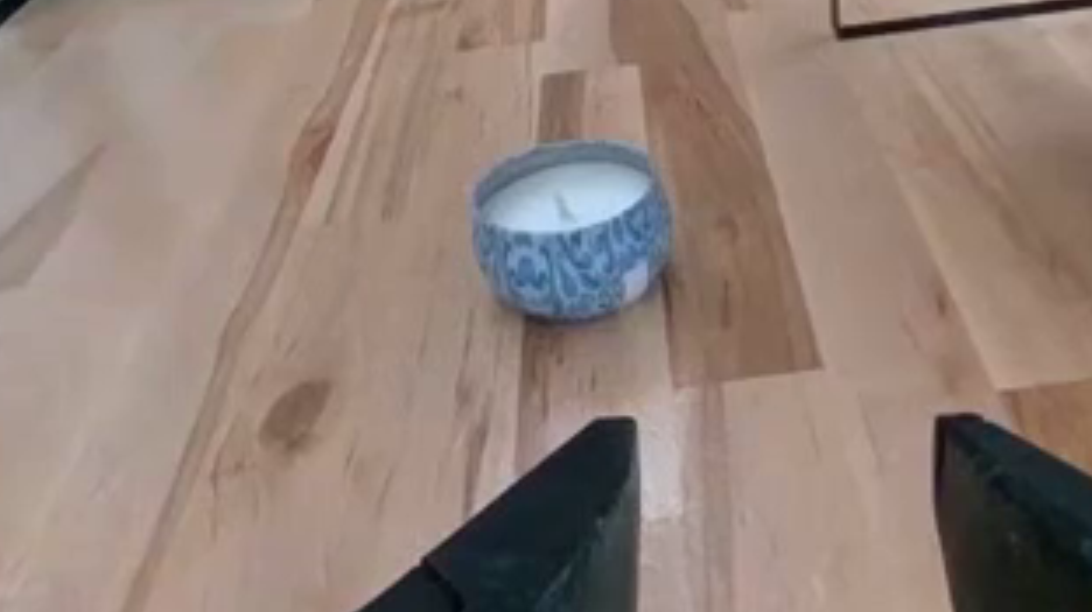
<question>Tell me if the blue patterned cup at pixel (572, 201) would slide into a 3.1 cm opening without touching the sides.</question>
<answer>No</answer>
